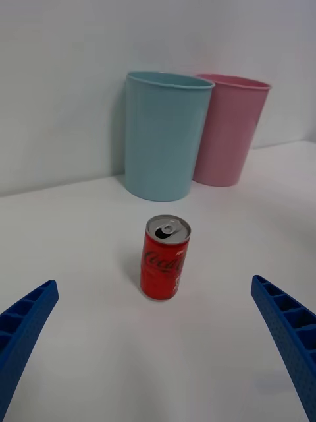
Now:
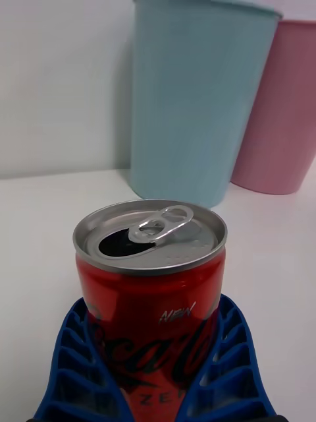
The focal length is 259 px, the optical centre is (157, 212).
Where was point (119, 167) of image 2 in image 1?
[115, 174]
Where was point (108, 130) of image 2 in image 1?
[107, 149]
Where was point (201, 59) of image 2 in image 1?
[171, 115]
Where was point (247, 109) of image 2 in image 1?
[199, 138]
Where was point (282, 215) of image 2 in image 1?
[226, 200]
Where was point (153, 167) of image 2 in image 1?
[143, 175]
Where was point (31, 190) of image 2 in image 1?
[60, 196]
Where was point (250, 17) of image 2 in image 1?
[196, 94]
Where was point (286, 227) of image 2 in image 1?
[228, 208]
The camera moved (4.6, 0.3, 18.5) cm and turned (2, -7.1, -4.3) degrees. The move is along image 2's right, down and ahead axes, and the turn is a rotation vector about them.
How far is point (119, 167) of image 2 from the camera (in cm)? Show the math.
Same point in image 1: (115, 174)
Lens distortion: small
With the camera's turn undone = (115, 174) rotated by (-2, 7.1, 4.3) degrees = (150, 182)
Parallax in x = 150 − 119 = 31 px
Pixels from centre = 150 − 157 = -7 px
Depth = (focal length × move right − pixels from centre × move ahead) / parallax = (259 × 4.6 − (-7) × 18.5) / 31 = (1191.4 − (-129.5)) / 31 = 1320.9 / 31 = 42.6 cm
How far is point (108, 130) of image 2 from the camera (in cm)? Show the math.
Same point in image 1: (107, 149)
Lens distortion: small
With the camera's turn undone = (107, 149) rotated by (-2, 7.1, 4.3) degrees = (144, 157)
Parallax in x = 144 − 108 = 36 px
Pixels from centre = 144 − 157 = -13 px
Depth = (focal length × move right − pixels from centre × move ahead) / parallax = (259 × 4.6 − (-13) × 18.5) / 36 = (1191.4 − (-240.5)) / 36 = 1431.9 / 36 = 39.8 cm
